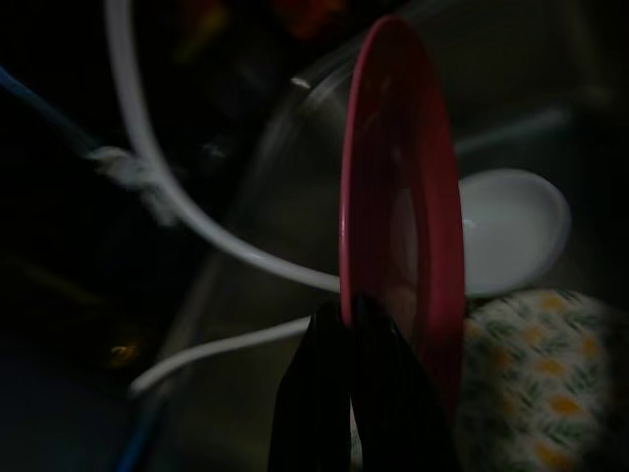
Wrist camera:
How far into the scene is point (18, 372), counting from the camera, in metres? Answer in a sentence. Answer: In this image, the depth of point (18, 372) is roughly 0.26 m.
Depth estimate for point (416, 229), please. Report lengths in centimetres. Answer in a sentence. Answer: Relative to the camera, point (416, 229) sits at a depth of 20 cm.
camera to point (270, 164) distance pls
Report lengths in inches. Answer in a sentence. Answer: Point (270, 164) sits 19 in from the camera.
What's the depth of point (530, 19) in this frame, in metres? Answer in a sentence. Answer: From the viewpoint of this photo, point (530, 19) is 0.40 m away.
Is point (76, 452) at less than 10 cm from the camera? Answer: no
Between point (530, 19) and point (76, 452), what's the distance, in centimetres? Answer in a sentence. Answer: Point (76, 452) lies at a distance from point (530, 19) of about 54 cm.
